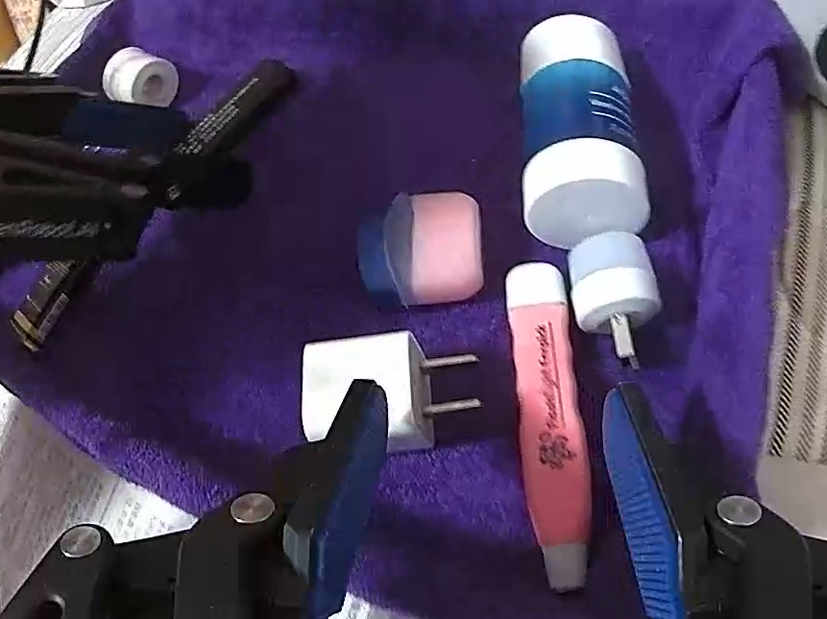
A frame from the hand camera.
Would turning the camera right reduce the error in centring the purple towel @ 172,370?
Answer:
no
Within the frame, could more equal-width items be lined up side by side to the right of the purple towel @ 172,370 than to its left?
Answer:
yes
